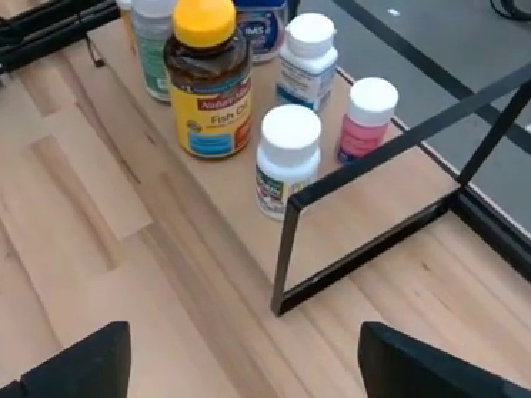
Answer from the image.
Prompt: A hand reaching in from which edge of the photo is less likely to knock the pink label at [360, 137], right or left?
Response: Left.

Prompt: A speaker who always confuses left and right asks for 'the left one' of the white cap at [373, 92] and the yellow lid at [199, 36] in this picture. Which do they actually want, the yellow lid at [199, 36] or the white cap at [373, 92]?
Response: The white cap.

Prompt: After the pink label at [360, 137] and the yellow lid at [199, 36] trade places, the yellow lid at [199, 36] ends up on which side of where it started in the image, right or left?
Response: Right.

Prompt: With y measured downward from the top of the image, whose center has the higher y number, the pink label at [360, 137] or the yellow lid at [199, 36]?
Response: The pink label.

